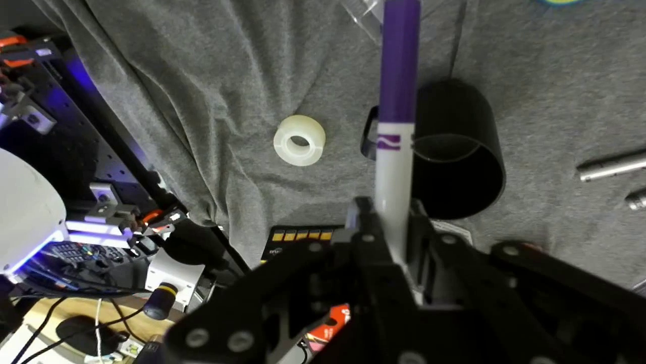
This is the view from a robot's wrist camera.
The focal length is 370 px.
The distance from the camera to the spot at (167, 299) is 54.4 centimetres.
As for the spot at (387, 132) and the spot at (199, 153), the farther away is the spot at (199, 153).
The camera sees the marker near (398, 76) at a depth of 13.9 centimetres.
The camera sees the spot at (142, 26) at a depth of 36.0 centimetres.
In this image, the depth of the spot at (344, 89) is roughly 36.2 centimetres.
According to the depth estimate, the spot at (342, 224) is 48.4 centimetres from the camera.
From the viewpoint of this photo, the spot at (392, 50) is 13.8 centimetres away.
